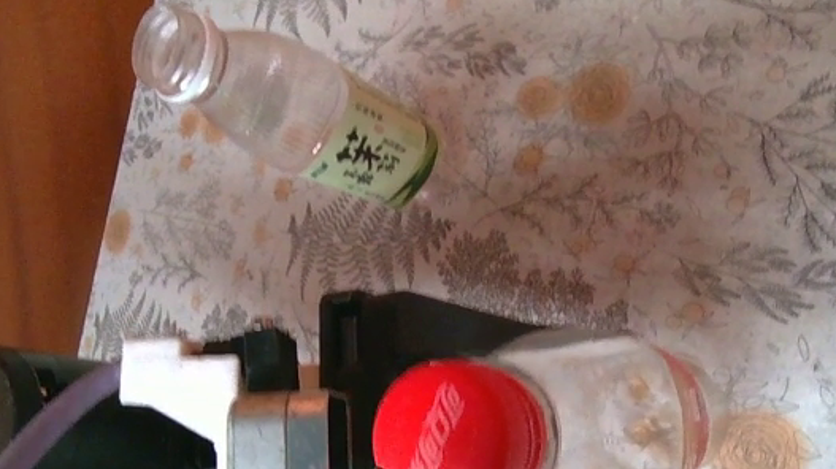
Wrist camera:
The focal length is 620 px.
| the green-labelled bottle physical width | 6 centimeters |
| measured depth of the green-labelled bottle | 30 centimeters |
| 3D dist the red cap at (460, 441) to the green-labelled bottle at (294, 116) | 24 centimeters |
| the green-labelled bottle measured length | 17 centimeters |
